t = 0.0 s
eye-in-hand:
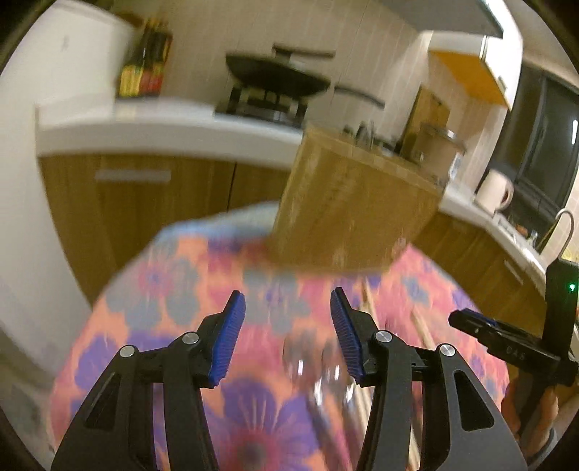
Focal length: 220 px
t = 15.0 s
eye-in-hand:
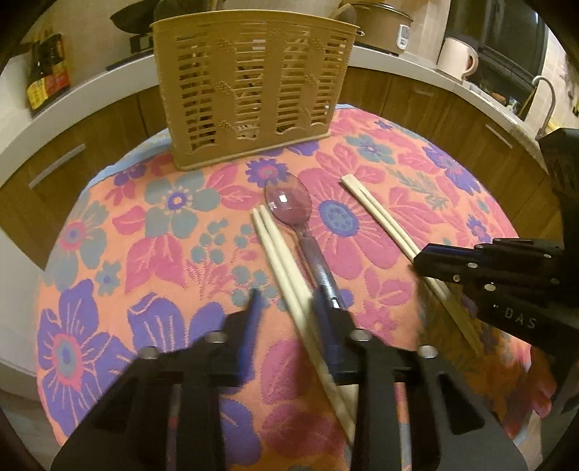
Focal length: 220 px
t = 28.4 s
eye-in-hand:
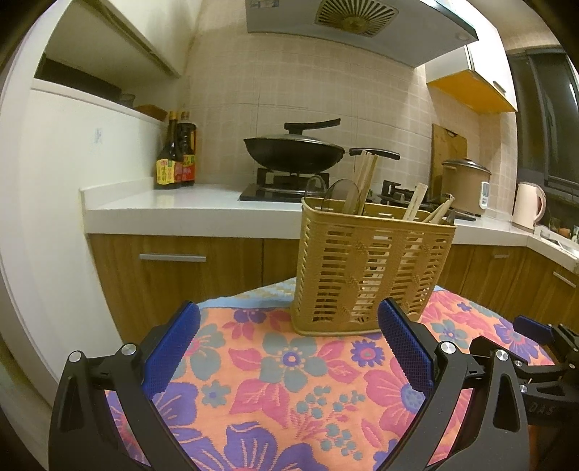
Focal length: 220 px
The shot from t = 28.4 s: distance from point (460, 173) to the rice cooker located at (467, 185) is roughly 0.063 m
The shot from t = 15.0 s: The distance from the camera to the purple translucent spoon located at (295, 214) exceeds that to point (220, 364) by 0.100 m.
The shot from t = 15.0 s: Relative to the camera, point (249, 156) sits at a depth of 0.211 m.
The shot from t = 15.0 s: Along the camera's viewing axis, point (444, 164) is 0.264 m out.
